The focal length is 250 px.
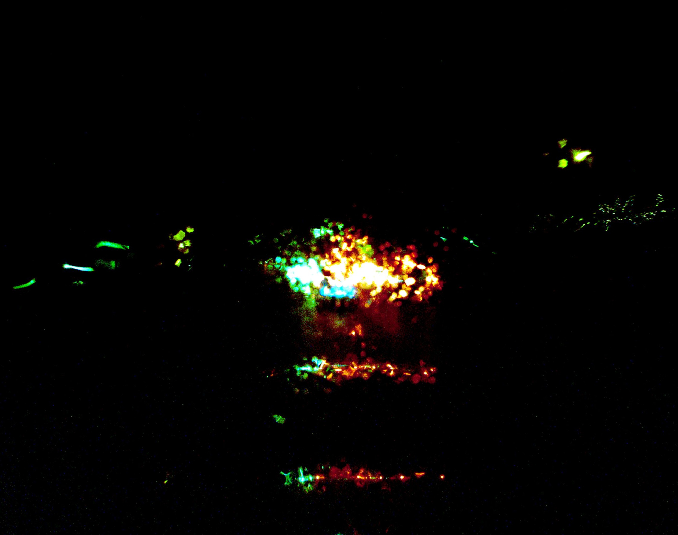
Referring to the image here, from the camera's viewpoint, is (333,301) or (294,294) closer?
(333,301)

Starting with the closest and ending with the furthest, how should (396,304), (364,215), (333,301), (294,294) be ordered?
(333,301) < (396,304) < (294,294) < (364,215)

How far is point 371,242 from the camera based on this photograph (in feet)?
182

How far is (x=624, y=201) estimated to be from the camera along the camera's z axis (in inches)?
635

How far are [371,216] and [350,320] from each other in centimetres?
4724

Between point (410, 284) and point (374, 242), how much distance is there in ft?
148

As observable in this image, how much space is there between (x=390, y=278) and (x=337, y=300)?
271 cm

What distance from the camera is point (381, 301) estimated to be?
35.1 feet

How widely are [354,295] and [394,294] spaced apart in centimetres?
209

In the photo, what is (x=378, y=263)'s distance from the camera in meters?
55.4

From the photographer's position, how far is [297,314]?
813 centimetres

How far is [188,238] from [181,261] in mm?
17163

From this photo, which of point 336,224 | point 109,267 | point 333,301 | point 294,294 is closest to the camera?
point 333,301

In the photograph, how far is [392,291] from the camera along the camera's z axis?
10.8 metres

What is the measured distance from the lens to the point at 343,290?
9.71 m

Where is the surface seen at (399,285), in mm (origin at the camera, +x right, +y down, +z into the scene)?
(2377, 831, 10777)

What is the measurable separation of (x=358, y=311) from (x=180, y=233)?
21.4m

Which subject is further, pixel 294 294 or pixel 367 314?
pixel 294 294

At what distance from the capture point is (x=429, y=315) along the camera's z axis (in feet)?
25.0

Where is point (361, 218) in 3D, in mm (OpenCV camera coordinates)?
(3899, -10208, 54905)

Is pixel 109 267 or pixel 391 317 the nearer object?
pixel 391 317

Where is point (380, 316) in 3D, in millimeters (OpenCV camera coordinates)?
(1128, 1515, 7703)

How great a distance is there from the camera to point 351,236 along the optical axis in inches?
2190
